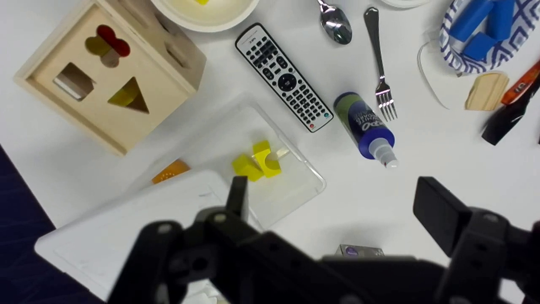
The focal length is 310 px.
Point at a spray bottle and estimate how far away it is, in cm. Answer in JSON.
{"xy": [365, 126], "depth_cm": 43.5}
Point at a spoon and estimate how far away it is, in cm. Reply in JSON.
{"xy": [336, 24], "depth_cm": 46.0}
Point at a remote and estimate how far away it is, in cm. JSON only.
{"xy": [283, 77], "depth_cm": 48.9}
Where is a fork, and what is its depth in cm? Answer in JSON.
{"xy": [382, 80], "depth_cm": 52.7}
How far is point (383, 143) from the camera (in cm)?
41.5
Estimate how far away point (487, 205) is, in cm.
72.9
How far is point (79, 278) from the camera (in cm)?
54.7
